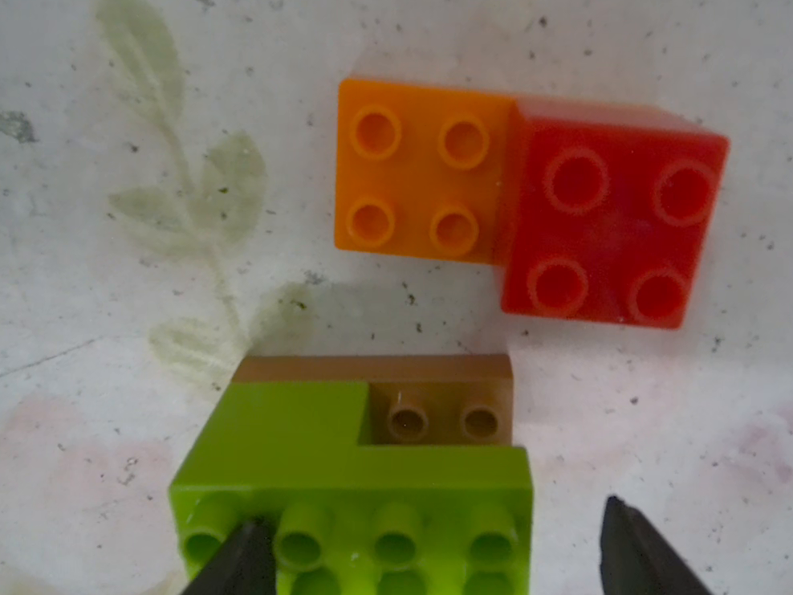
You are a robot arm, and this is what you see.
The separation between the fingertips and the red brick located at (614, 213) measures 2.4 inches.
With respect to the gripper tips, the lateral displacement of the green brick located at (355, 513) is 0.6 inches left.
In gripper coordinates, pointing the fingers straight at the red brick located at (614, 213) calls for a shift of 1.1 inches right and 2.1 inches up.
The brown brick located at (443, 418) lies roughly 1.0 inches from the fingertips.
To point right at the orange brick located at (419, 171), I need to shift 0.2 inches left and 2.1 inches up.
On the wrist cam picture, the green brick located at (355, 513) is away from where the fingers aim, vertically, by 0.3 inches up.
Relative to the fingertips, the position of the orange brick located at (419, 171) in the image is higher.
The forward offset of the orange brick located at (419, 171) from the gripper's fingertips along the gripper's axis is 1.3 inches.
